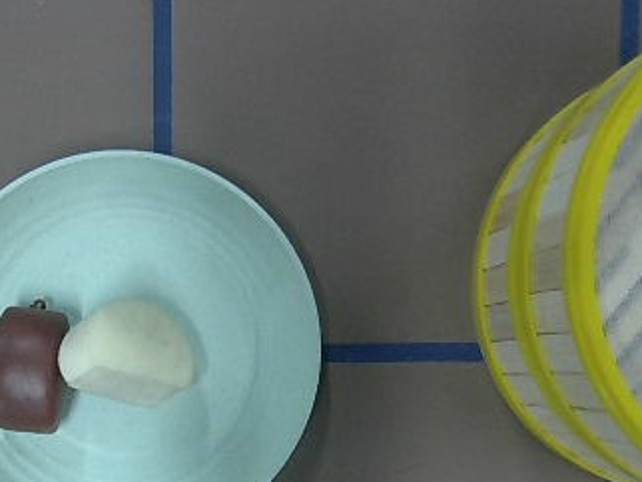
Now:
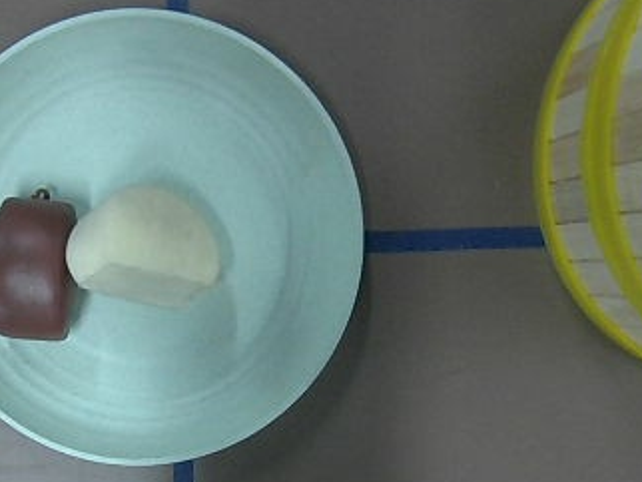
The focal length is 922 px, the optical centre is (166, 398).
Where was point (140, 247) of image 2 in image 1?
[123, 353]
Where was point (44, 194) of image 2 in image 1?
[41, 304]
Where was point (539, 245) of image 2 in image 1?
[478, 360]
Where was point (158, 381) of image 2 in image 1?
[138, 472]
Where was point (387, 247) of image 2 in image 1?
[345, 358]
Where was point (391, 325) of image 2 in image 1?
[348, 427]
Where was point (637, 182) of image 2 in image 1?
[548, 308]
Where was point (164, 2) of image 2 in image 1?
[150, 145]
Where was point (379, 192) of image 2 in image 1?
[337, 309]
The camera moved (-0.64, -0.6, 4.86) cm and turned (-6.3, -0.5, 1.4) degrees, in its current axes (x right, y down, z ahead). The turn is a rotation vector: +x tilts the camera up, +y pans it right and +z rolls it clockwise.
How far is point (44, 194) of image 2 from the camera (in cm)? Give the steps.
Same point in image 1: (41, 304)
Lens distortion: small
With the camera's turn undone = (41, 304) rotated by (6.3, 0.5, -1.4) degrees = (44, 203)
Disparity in y = 203 - 194 = 9 px, too small to triangulate
Estimated depth ≈ 41.9 cm
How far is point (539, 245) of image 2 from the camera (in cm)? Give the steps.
Same point in image 1: (478, 360)
Lens distortion: small
With the camera's turn undone = (478, 360) rotated by (6.3, 0.5, -1.4) degrees = (488, 249)
Disparity in x = 488 - 539 = -51 px
Pixels from centre = 488 - 166 = 322 px
Depth = (focal length · move right - pixels from centre · move ahead) / disparity = (922 · (-0.64) - 322 · 4.86) / (-51) = (-590.08 - 1564.92) / (-51) = -2155 / (-51) = 42.3 cm
